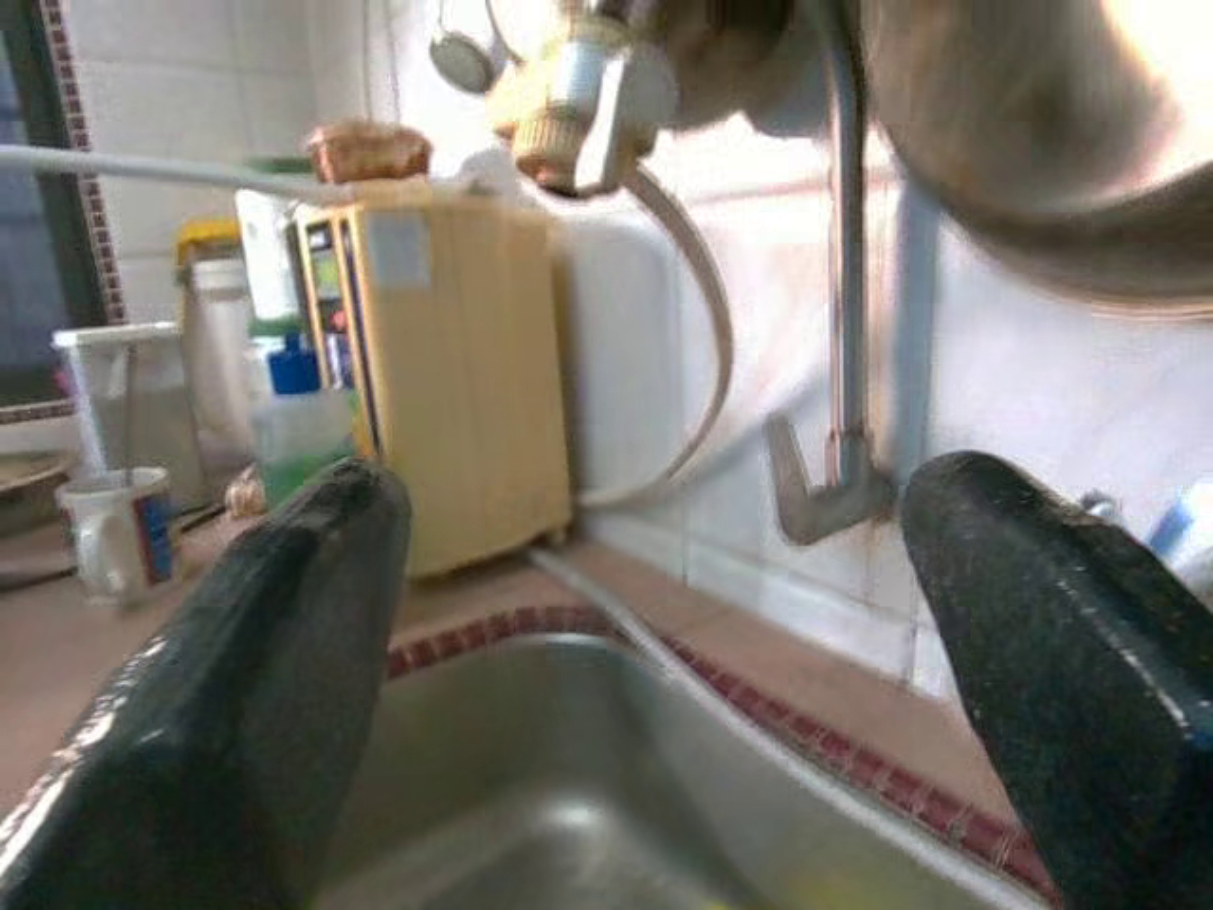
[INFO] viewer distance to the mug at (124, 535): 22.8 in
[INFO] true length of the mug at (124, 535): 4.3 in
